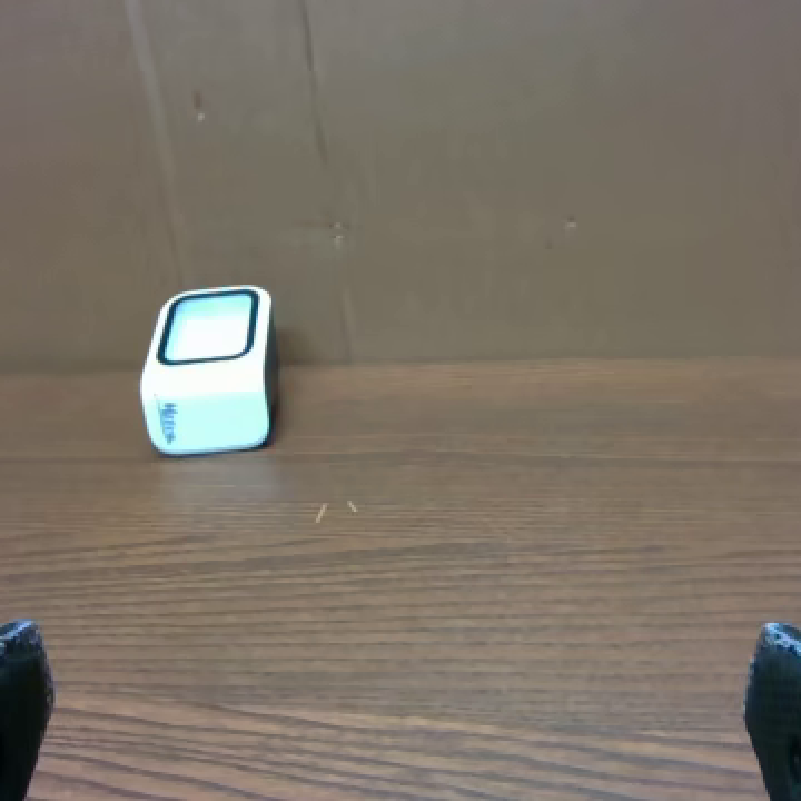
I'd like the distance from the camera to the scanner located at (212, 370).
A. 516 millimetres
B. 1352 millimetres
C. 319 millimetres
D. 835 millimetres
A. 516 millimetres

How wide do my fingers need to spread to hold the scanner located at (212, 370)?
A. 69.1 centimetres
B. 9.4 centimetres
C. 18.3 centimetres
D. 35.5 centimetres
B. 9.4 centimetres

